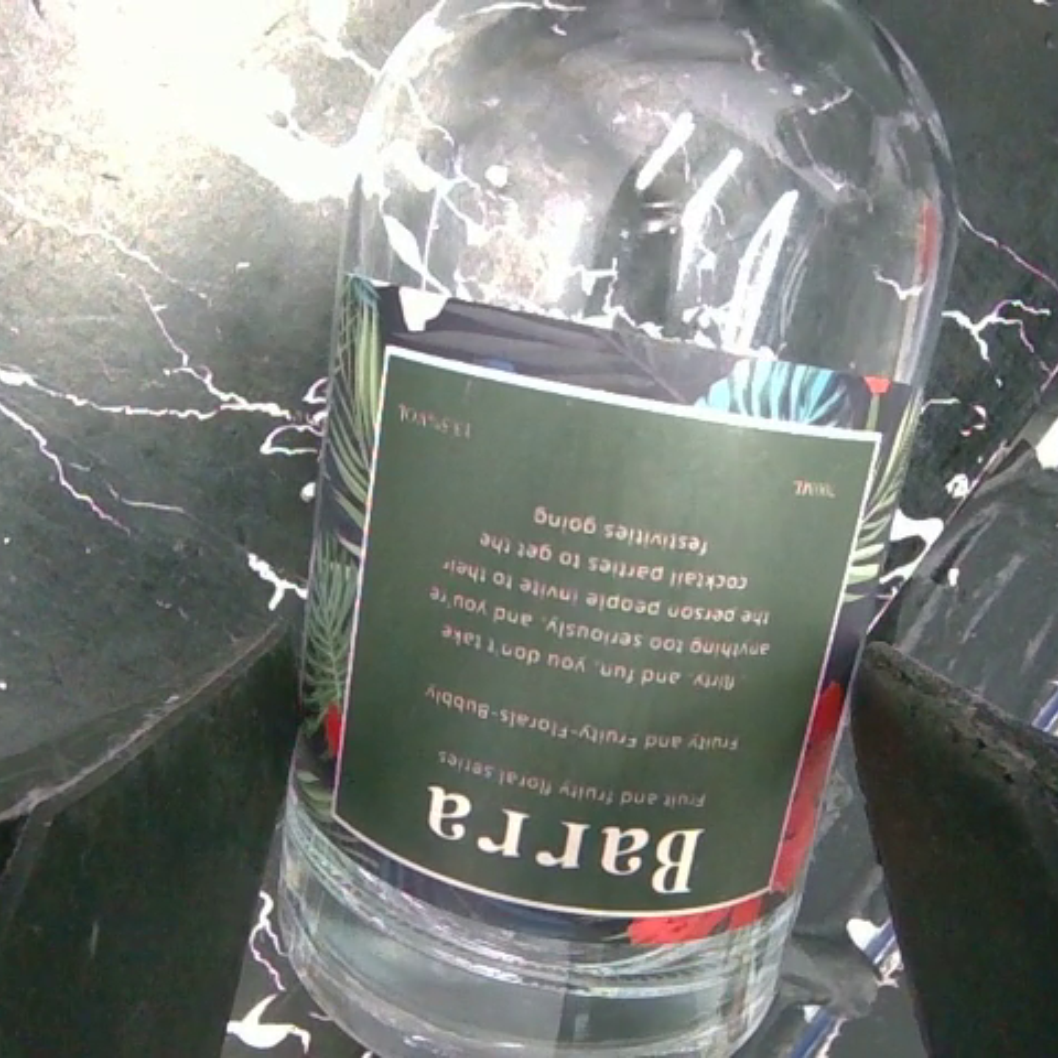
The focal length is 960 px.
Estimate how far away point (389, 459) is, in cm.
10.5
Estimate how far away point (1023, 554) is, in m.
0.27
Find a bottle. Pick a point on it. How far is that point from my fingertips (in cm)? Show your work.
Where the fingertips would meet: at (569, 652), depth ≈ 14.9 cm
Bottle: at (651, 236), depth ≈ 10.0 cm
Ahead = object depth − fingertip depth = 10.0 − 14.9 = -4.9 cm
Right of the fingertips ≈ 0.9 cm
Down from the fingertips ≈ -4.9 cm
Distance = √(ahead² + right² + down²) = √((-4.9)² + 0.9² + (-4.9)²) = 7.0 cm
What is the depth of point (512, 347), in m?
0.10
